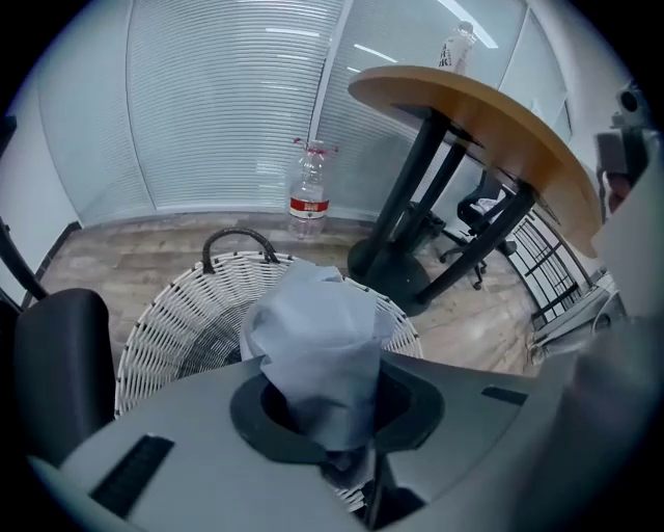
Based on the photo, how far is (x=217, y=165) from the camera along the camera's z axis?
69.4cm

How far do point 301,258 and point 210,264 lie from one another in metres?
0.60

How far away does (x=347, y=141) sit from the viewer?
74.4cm

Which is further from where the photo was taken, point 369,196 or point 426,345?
point 369,196

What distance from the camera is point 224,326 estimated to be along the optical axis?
308 mm

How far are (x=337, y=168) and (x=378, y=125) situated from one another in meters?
0.35

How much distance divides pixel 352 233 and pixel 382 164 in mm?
497

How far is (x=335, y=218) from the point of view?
1114 mm

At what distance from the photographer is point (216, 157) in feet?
2.15

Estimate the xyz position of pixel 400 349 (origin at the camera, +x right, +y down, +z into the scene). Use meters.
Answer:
(0.120, 0.142, 0.241)

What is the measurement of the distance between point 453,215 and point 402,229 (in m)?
0.73

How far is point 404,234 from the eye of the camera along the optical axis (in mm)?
966

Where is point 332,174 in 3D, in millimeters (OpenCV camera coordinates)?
(5, -578, 881)

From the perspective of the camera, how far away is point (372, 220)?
120.7 centimetres

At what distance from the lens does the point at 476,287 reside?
1004 mm

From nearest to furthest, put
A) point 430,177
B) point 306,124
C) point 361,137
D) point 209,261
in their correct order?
point 209,261
point 306,124
point 361,137
point 430,177

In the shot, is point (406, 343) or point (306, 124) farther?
point (306, 124)
